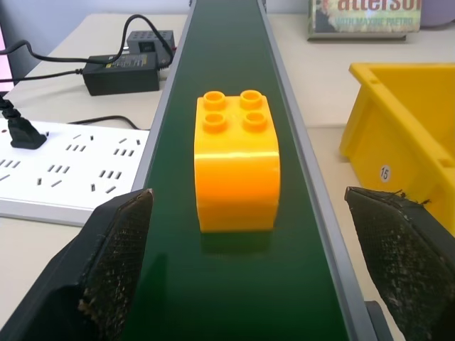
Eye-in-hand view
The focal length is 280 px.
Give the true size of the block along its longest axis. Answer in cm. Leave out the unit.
6.3
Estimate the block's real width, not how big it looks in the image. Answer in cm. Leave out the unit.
3.2
